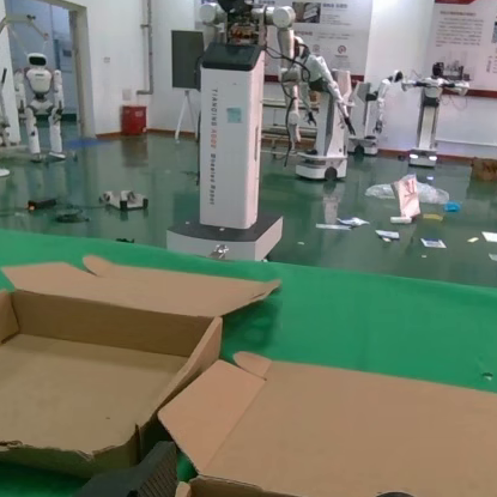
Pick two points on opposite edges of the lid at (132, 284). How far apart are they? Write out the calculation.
Actual span ≈ 30.7 cm
Endpoints: (3, 268), (254, 301)
Span in the image = √((254 - 3)² + (301 - 268)²) = 253 px
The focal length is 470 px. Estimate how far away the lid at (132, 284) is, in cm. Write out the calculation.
Distance from the camera = focal length × actual span / span in the image = 470 × 30.7 / 253 = 57.0 cm
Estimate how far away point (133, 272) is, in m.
0.721
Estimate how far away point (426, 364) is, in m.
0.536
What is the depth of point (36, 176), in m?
4.974
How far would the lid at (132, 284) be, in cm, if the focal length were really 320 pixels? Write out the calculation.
Distance from the camera = focal length × actual span / span in the image = 320 × 30.7 / 253 = 38.8 cm
